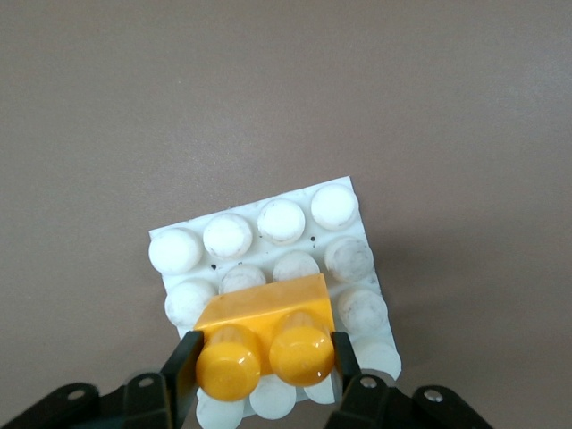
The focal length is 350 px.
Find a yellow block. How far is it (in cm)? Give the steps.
Position in the image: (271, 328)
Edges: (201, 352), (333, 325)
Apparent size = √((333 - 201)² + (352 - 325)²) = 135 px
True size ≈ 5.6 cm
Depth = focal length · true size / apparent size = 350 · 5.6 / 135 = 14.5 cm
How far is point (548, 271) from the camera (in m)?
0.22
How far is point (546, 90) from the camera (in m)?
0.22
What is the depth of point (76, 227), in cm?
21.5
